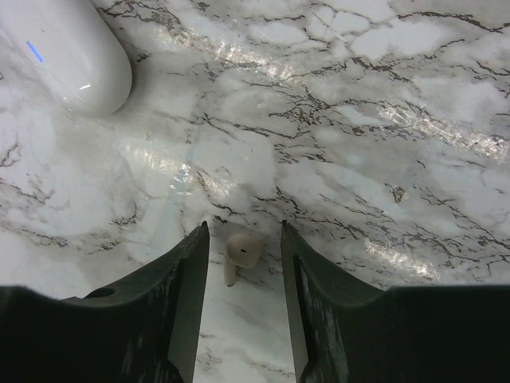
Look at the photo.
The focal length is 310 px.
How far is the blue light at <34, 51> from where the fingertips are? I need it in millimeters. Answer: About 120 millimetres.
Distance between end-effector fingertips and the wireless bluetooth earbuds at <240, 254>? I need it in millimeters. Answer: About 15 millimetres.
